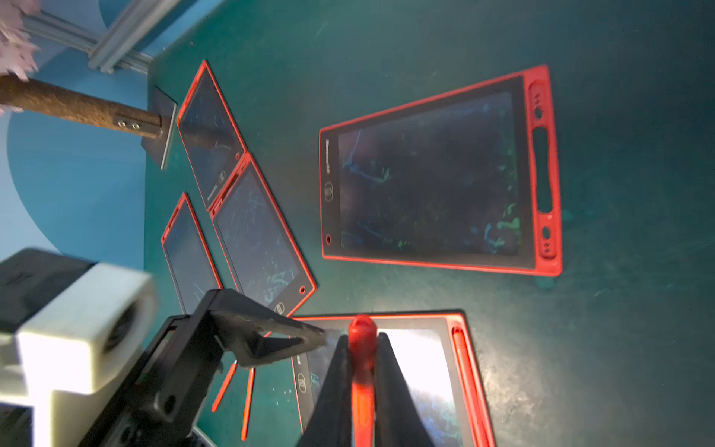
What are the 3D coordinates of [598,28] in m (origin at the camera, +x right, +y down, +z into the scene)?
(0.167, -0.118, 0.172)

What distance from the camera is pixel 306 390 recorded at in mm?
310

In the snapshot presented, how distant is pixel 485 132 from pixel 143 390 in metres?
0.27

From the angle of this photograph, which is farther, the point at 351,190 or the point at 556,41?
the point at 351,190

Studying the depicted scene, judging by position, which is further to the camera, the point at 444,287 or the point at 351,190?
the point at 351,190

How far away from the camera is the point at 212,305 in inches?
6.56

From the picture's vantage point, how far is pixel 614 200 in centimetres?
16.6

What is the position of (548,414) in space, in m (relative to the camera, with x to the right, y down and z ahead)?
(0.140, 0.138, 0.183)

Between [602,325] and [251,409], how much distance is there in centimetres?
42.6

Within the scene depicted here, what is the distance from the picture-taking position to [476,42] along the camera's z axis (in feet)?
0.70

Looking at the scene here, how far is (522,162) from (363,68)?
18.3cm

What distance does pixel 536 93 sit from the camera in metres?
0.19

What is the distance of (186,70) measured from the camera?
1.648ft

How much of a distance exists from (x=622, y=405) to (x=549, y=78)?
0.21 meters

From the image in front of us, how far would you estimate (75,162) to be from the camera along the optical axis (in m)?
0.53

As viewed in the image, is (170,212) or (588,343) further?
(170,212)

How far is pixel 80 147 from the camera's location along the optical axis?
536mm

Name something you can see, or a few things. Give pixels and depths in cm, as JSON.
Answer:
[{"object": "writing tablet", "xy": [437, 182], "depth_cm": 22.8}, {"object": "red stylus", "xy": [362, 372], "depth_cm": 9.0}]
